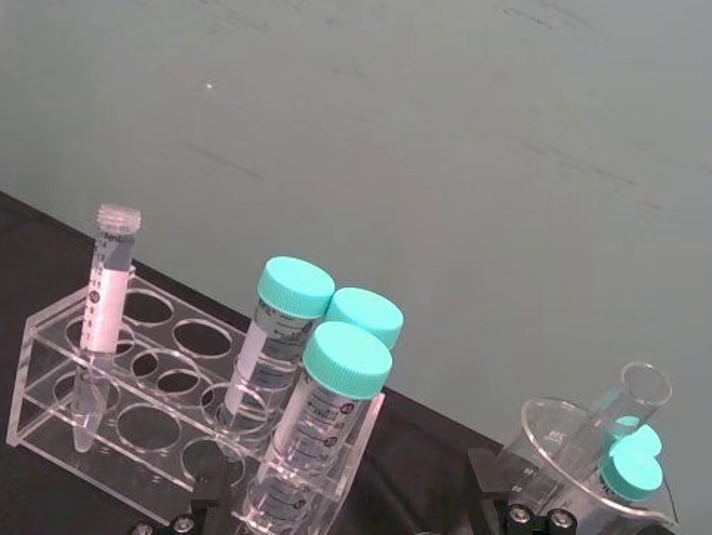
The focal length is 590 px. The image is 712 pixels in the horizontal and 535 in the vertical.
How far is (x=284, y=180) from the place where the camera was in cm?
78.2

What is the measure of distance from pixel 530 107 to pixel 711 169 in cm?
20.1

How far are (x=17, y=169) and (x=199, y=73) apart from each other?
1.162 ft

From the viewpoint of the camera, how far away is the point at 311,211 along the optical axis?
31.10 inches

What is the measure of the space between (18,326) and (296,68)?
493 millimetres

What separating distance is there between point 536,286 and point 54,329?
61.7 cm

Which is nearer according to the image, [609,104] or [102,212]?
[102,212]

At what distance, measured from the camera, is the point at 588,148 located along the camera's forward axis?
0.671 m

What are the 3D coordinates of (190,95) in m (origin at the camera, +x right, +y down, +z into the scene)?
(-0.222, -0.230, 0.768)

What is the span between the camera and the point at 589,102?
654mm

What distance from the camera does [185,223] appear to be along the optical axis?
33.13 inches

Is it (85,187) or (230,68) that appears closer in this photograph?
(230,68)

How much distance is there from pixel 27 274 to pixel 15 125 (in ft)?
1.894

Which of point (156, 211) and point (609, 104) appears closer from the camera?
point (609, 104)

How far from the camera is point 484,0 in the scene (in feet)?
2.116

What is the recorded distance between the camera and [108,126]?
0.809 meters

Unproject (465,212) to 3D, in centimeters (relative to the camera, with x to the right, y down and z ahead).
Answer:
(13.6, -6.9, 73.8)

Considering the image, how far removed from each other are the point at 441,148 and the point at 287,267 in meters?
0.491

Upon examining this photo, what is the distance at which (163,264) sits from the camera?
877mm

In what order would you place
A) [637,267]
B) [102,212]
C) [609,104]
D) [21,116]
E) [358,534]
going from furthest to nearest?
[21,116]
[637,267]
[609,104]
[358,534]
[102,212]

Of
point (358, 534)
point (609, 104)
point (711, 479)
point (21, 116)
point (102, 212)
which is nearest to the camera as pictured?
point (102, 212)

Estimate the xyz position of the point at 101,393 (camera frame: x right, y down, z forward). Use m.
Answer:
(-0.119, 0.059, 0.265)

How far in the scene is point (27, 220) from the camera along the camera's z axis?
17.22 inches
